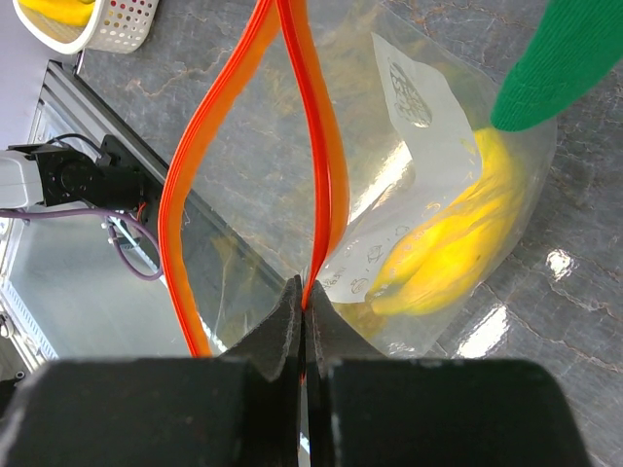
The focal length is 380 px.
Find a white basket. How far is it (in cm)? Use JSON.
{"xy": [118, 26], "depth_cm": 46.2}
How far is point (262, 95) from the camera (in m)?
0.436
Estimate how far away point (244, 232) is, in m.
0.470
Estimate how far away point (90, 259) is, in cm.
64.8
